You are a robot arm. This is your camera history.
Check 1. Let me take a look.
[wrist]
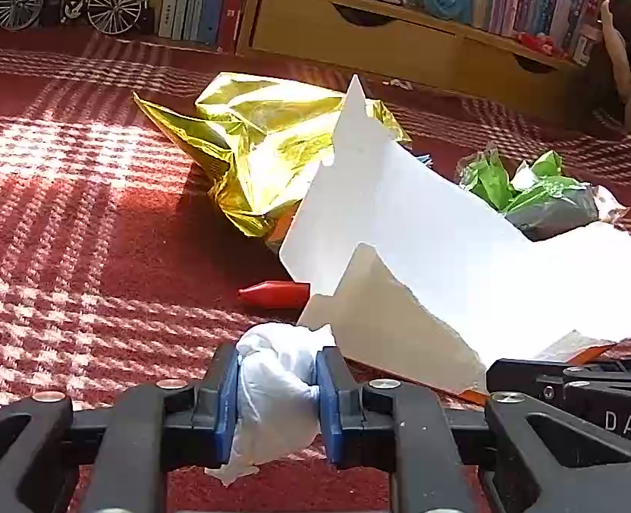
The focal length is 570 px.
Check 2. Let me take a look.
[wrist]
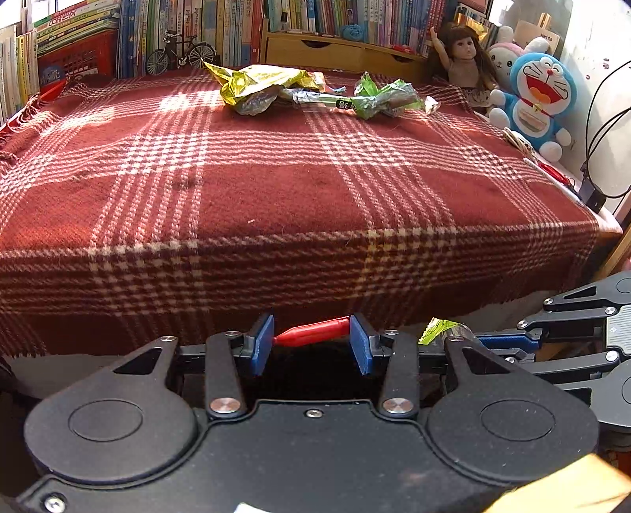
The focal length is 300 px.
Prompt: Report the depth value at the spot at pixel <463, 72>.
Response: The spot at pixel <463, 72> lies at roughly 577 millimeters from the camera.

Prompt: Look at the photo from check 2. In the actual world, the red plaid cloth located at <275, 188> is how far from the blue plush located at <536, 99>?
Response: Between the red plaid cloth located at <275, 188> and the blue plush located at <536, 99>, the distance is 631 millimeters.

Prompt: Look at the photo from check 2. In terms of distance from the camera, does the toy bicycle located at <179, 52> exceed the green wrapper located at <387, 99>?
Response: yes

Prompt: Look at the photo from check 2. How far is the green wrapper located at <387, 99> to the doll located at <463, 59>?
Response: In the real scene, the green wrapper located at <387, 99> and the doll located at <463, 59> are separated by 433 millimeters, point to point.

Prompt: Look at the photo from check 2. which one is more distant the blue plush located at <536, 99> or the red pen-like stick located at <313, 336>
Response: Looking at the blue plush located at <536, 99> and the red pen-like stick located at <313, 336>, the one further back is the blue plush.

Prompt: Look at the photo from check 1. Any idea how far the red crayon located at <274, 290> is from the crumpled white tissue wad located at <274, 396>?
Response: The segment joining the red crayon located at <274, 290> and the crumpled white tissue wad located at <274, 396> has a length of 116 millimeters.

